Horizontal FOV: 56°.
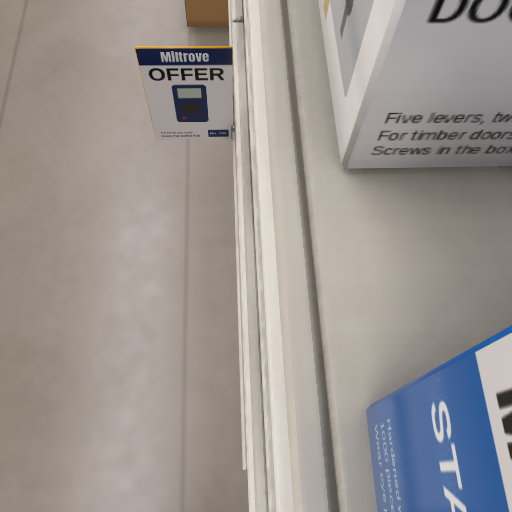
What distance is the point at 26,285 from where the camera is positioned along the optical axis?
1.349 metres

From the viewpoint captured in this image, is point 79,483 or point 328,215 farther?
point 79,483

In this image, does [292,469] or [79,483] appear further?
[79,483]

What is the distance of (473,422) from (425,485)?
0.024 m

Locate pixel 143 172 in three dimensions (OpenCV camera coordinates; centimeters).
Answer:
(-35.2, -26.1, 151.8)

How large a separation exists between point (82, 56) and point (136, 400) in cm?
121.2

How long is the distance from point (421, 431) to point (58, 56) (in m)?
1.921

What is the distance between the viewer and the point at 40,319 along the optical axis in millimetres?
1310

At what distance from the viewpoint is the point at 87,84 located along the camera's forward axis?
5.442 feet

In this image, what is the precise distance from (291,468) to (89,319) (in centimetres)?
128.7

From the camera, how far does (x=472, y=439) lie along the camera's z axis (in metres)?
0.067

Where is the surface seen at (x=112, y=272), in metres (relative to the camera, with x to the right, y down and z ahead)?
(-0.406, 0.047, 1.375)

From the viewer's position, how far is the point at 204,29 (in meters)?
1.789

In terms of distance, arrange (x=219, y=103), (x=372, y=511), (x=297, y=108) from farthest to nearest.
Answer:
(x=219, y=103)
(x=297, y=108)
(x=372, y=511)

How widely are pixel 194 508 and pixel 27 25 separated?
170.4cm

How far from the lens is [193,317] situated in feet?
4.357

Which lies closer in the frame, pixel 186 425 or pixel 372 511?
pixel 372 511

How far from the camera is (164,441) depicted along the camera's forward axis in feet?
3.916

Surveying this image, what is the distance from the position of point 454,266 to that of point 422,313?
1.8cm

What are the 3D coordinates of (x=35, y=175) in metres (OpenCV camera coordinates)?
(-0.681, -0.248, 1.499)

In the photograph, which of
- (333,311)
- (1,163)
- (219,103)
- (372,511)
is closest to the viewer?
(372,511)

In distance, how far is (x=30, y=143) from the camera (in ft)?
5.081

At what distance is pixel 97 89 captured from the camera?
1.651 m
